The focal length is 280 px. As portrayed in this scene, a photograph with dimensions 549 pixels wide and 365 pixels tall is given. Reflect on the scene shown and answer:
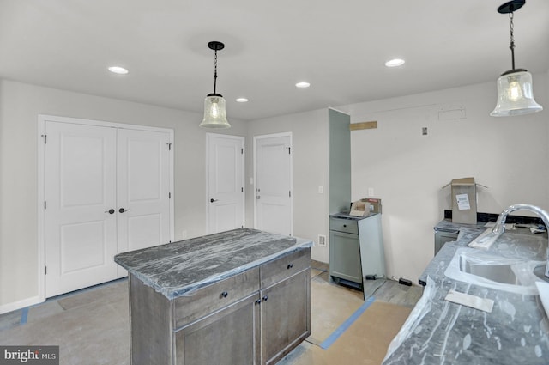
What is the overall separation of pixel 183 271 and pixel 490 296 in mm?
1491

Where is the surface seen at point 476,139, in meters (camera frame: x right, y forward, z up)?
(2.23, 3.11, 0.47)

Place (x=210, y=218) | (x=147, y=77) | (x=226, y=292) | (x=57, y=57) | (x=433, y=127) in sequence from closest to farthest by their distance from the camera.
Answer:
1. (x=226, y=292)
2. (x=57, y=57)
3. (x=147, y=77)
4. (x=433, y=127)
5. (x=210, y=218)

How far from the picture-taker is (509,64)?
8.27ft

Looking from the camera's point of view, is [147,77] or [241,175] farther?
[241,175]

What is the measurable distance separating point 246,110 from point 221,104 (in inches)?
91.3

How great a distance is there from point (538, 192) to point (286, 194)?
3.08m

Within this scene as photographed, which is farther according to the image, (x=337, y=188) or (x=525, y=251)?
(x=337, y=188)

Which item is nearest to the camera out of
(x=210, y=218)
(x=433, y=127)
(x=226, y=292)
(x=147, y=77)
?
(x=226, y=292)

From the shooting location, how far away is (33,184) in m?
3.07

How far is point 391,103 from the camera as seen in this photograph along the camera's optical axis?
367 cm

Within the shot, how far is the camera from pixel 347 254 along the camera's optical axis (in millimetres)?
3438

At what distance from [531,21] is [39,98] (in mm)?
4439

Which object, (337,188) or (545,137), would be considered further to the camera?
(337,188)

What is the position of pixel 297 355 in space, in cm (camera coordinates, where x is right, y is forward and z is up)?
(18, 223, -137)

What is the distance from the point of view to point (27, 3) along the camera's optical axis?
1624 millimetres

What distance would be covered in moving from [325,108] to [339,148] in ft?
2.57

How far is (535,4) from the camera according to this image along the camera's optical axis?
1633 millimetres

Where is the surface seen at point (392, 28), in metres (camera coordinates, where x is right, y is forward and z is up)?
(0.80, 1.90, 1.04)

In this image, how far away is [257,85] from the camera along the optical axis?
3.13m

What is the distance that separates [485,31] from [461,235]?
1.54 meters

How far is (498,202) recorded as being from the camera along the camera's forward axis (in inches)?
117

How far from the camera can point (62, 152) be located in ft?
10.7
